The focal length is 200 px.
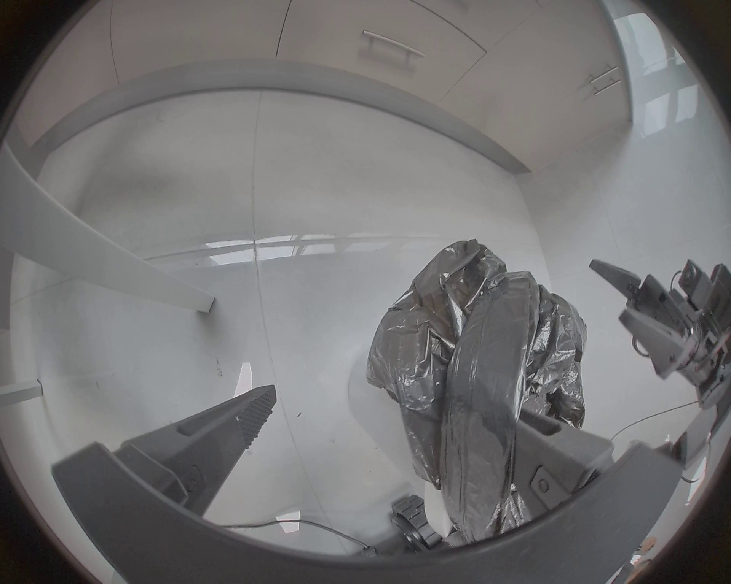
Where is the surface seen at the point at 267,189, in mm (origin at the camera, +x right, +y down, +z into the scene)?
(-176, -185, 305)

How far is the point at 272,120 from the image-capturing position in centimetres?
32.7

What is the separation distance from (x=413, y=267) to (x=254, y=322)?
1.032ft

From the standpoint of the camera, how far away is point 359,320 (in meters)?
0.336

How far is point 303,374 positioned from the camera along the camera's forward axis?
0.924 ft

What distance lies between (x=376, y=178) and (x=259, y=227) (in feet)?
0.913

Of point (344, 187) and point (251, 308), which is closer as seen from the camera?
point (251, 308)

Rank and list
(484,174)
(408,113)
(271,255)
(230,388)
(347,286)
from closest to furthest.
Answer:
(230,388), (271,255), (347,286), (408,113), (484,174)

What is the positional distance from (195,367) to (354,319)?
26.1 cm

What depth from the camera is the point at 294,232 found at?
31.4 cm

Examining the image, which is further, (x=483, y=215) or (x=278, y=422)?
(x=483, y=215)

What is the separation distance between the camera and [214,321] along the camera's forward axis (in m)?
0.241

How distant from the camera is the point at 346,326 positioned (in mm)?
325

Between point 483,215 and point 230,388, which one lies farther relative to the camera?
point 483,215

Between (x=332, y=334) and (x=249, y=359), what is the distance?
0.133 metres

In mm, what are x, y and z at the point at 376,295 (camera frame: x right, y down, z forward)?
(20, 5, 358)

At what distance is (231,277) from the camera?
26.2cm

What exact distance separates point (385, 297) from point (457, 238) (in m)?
0.301

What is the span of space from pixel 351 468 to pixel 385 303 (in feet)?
1.020

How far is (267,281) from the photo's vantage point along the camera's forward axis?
0.284 metres

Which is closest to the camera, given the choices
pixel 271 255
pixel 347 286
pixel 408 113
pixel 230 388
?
pixel 230 388

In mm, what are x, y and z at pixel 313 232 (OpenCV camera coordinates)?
(-90, -104, 328)

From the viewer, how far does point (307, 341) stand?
0.965ft
